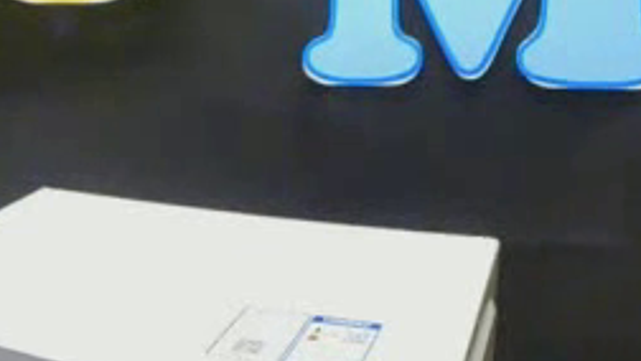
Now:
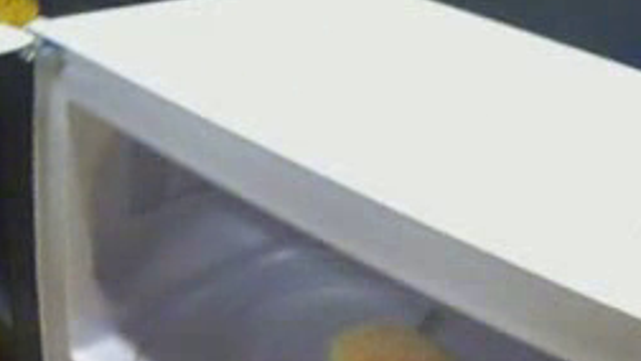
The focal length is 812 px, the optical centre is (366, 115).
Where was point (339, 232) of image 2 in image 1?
out of view
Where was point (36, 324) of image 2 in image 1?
out of view
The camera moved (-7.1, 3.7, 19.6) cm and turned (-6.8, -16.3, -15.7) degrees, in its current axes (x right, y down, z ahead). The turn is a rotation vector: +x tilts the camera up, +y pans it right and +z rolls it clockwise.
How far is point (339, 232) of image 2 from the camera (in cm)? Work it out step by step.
Match in image 1: out of view, so can't triangulate
Depth ≈ 25.2 cm
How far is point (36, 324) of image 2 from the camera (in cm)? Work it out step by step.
Match in image 1: out of view, so can't triangulate
Depth ≈ 40.1 cm
